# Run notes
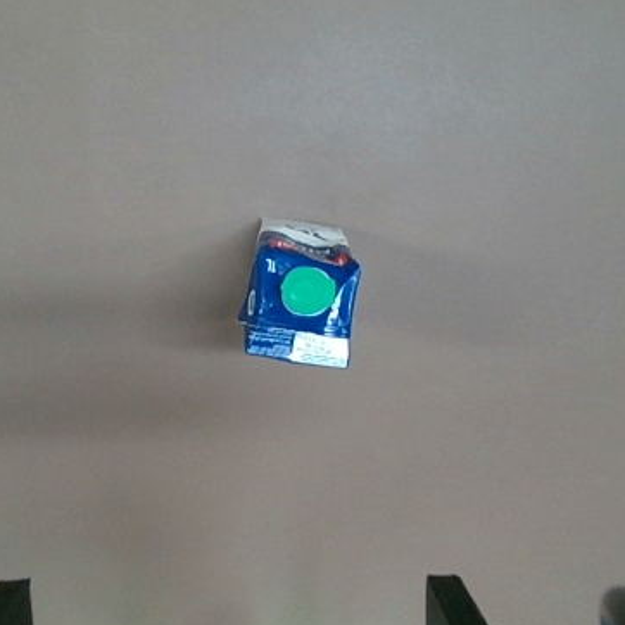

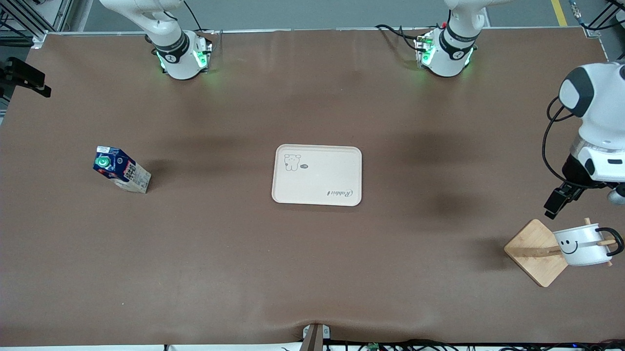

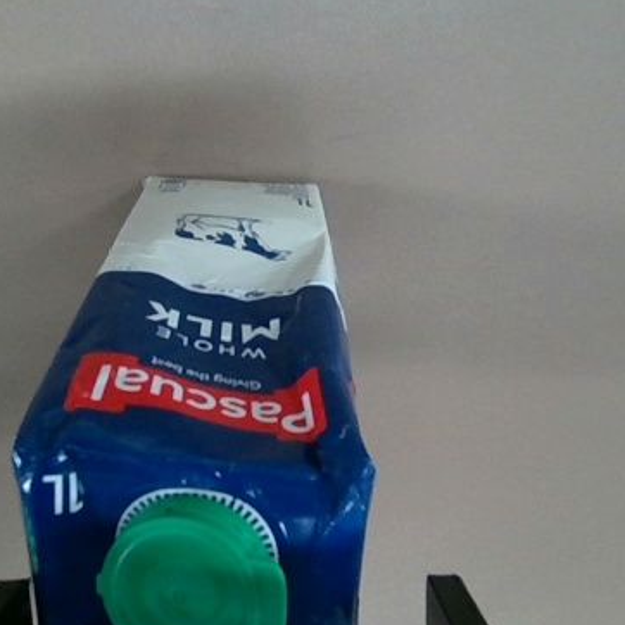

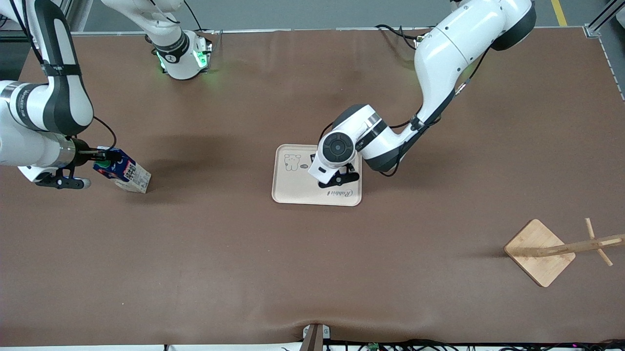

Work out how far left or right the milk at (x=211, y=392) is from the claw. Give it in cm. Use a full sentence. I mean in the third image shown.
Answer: Measured sideways from the fingers, the position of the milk at (x=211, y=392) is 0.3cm to the left.
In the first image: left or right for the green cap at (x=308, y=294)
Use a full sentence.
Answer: For alignment with the green cap at (x=308, y=294), the direction of travel is right.
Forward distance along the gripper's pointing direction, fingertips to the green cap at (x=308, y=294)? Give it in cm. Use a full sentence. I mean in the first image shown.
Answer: The gripper's remaining advance to be level with the green cap at (x=308, y=294) is 28.2cm.
